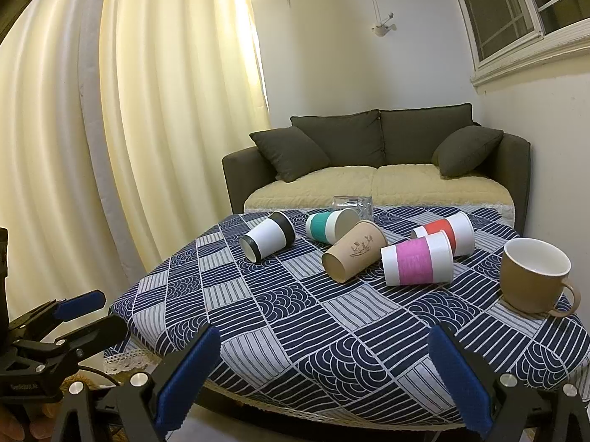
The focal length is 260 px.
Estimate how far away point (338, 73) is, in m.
1.342
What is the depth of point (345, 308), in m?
0.328
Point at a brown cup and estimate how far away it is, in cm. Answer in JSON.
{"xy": [356, 250], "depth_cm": 36.7}
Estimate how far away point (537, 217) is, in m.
0.719
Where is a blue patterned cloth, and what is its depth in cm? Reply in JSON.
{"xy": [312, 347], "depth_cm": 27.3}
